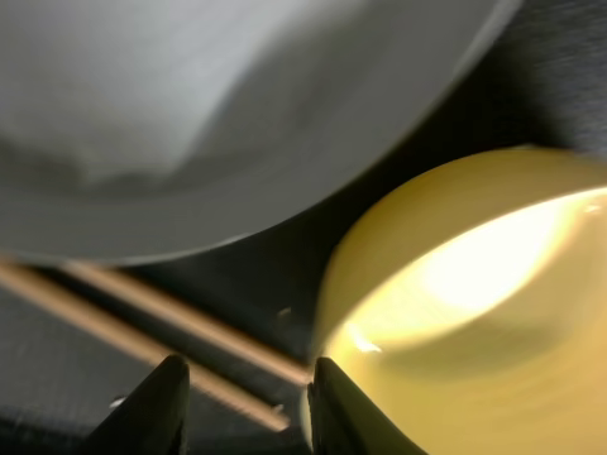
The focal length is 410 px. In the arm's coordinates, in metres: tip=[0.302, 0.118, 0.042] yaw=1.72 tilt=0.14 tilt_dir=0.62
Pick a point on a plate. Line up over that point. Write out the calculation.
Plate: pixel (162, 103)
Spot straight below the gripper: (238, 259)
Offset right in the image: about -0.019 m
Offset up in the image: about 0.051 m
Image right, in the arm's axes = (cos(yaw), sin(yaw)) = (cos(1.72), sin(1.72)) = (-0.149, 0.989)
Image up, in the arm's axes = (-sin(yaw), cos(yaw)) = (-0.989, -0.149)
Move = offset right * image right + offset up * image up = -0.019 * (-0.149, 0.989) + 0.051 * (-0.989, -0.149) = (-0.048, -0.026) m
Goal = tip + move = (0.302, 0.118) + (-0.048, -0.026) = (0.254, 0.092) m
Distance to move = sqrt((-0.048)^2 + (-0.026)^2) = 0.055 m
Lined up to begin with (within 0.02 m)? 0.055 >= 0.02, so no
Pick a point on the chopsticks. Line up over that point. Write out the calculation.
Chopsticks: pixel (162, 315)
Spot straight below the gripper: (238, 259)
Offset right in the image: about -0.027 m
Offset up in the image: about -0.022 m
Image right, in the arm's axes = (cos(yaw), sin(yaw)) = (cos(1.72), sin(1.72)) = (-0.149, 0.989)
Image up, in the arm's axes = (-sin(yaw), cos(yaw)) = (-0.989, -0.149)
Move = offset right * image right + offset up * image up = -0.027 * (-0.149, 0.989) + (-0.022) * (-0.989, -0.149) = (0.026, -0.023) m
Goal = tip + move = (0.302, 0.118) + (0.026, -0.023) = (0.328, 0.095) m
Distance to move = sqrt(0.026^2 + (-0.023)^2) = 0.035 m
Lined up to begin with (within 0.02 m)? 0.035 >= 0.02, so no
